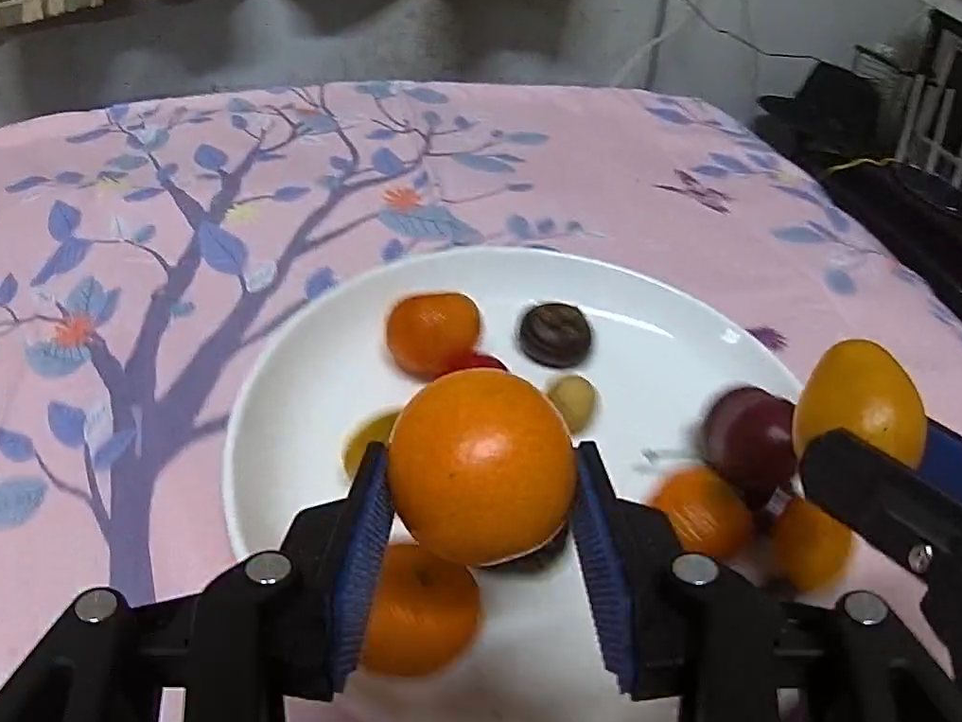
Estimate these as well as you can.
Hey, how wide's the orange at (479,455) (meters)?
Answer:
0.035
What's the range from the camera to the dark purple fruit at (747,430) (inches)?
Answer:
7.5
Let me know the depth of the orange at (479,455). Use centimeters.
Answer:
10.0
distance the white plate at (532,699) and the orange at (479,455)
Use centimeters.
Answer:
11.6
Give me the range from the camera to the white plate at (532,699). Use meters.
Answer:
0.158
